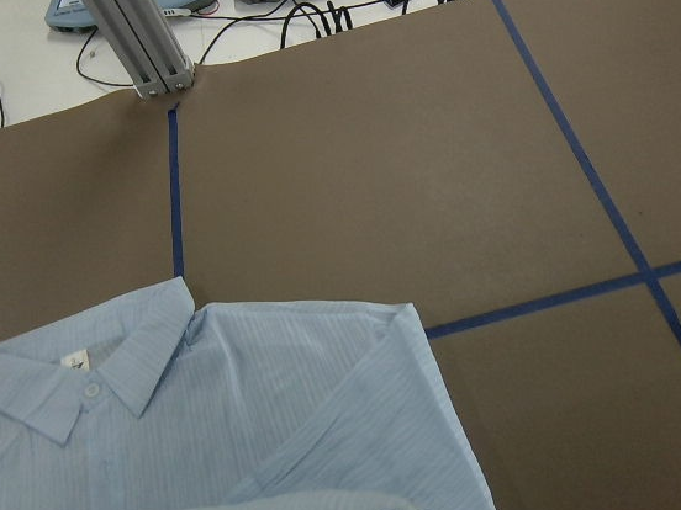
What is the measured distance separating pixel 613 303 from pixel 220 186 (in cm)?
38.7

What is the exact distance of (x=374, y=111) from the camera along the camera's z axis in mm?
606

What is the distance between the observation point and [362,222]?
537 millimetres

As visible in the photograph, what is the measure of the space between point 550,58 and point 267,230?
0.352m

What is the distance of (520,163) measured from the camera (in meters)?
0.536

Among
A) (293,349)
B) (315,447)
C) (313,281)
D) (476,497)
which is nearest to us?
(476,497)

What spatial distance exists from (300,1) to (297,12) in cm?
2.9

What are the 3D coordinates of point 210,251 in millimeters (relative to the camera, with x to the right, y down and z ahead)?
(-125, -3, 553)

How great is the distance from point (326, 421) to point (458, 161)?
0.274 m

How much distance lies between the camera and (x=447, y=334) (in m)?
0.465

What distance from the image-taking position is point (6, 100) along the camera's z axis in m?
0.911

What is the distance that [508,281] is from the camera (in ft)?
1.568

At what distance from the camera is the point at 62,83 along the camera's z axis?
0.907 metres

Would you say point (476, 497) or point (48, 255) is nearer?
point (476, 497)

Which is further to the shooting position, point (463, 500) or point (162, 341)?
point (162, 341)

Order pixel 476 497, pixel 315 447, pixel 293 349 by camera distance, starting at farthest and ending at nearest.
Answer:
pixel 293 349 > pixel 315 447 > pixel 476 497

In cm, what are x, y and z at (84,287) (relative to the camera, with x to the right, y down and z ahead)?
(-24.7, 3.1, 56.0)

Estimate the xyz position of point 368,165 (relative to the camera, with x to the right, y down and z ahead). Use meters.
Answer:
(0.028, -0.090, 0.570)

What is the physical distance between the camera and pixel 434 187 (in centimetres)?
54.1

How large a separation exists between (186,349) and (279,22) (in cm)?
58.7

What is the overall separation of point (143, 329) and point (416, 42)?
0.428 meters

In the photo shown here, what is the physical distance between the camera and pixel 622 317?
0.444 metres

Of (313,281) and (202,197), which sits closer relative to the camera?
(313,281)
